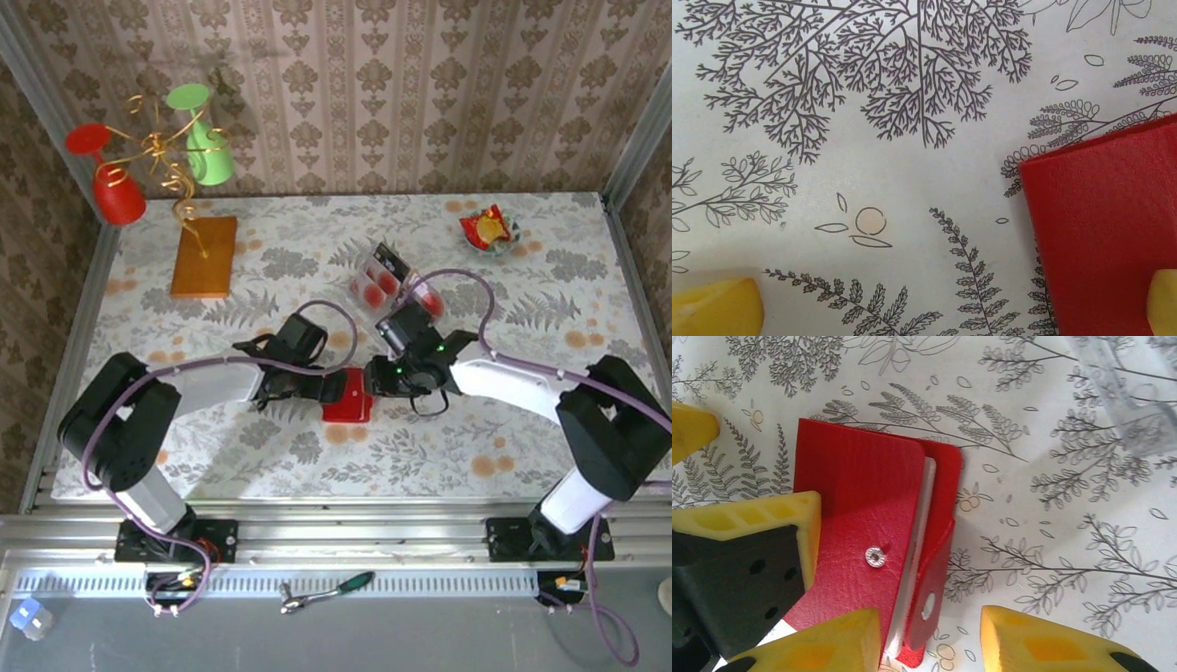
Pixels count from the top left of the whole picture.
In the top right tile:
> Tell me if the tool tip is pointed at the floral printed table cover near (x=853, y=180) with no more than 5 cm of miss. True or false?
True
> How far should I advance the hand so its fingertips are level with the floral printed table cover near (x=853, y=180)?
Approx. 1.5 cm
